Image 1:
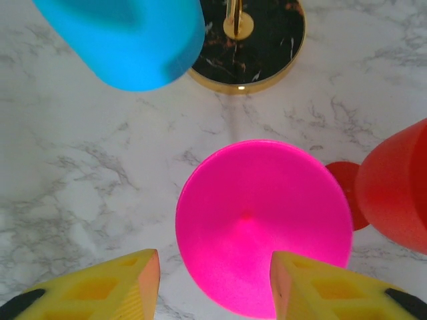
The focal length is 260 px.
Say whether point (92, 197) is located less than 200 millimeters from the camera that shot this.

no

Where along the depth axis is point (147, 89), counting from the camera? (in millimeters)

164 millimeters

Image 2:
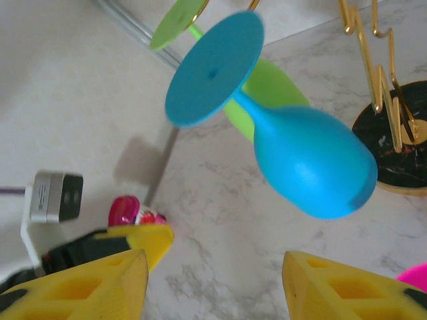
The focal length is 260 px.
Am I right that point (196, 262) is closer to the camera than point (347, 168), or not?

no

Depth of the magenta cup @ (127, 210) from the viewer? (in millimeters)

569 millimeters

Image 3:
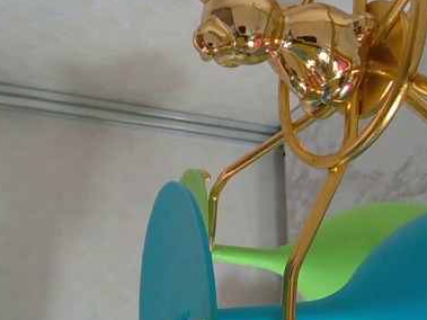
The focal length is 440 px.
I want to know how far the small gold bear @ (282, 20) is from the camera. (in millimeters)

127 millimeters

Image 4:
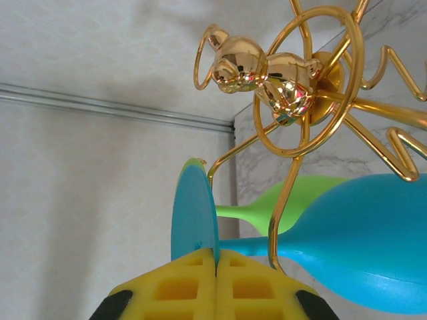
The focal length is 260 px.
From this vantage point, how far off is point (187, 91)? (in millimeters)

652 millimeters

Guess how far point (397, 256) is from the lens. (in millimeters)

111 millimeters

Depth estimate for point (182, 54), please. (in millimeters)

507 millimeters

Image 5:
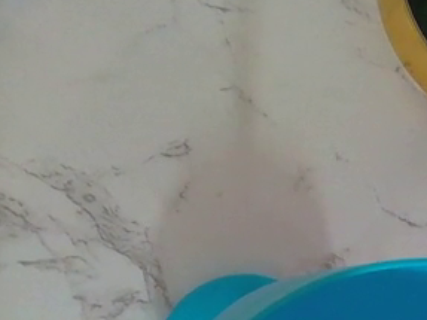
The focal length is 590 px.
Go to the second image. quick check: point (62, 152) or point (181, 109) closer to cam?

point (181, 109)

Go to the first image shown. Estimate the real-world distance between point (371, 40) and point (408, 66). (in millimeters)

51 millimeters

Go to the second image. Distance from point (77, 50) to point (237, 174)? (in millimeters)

504 millimeters

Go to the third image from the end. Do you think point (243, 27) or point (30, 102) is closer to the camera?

point (243, 27)

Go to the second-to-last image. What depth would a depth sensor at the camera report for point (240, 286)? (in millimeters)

71 millimeters

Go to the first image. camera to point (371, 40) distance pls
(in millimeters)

310 millimeters

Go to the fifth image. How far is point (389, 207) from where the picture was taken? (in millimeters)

269 millimeters

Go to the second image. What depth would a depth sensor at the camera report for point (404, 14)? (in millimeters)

423 millimeters

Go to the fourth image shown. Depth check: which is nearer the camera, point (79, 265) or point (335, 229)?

point (335, 229)

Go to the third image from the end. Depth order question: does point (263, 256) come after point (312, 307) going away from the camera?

yes

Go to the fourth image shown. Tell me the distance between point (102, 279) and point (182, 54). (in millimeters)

541 millimeters

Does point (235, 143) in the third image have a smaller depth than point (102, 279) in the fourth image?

no

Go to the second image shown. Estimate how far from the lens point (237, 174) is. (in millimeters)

535 millimeters

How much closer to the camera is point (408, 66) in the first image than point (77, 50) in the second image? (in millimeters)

345 millimeters

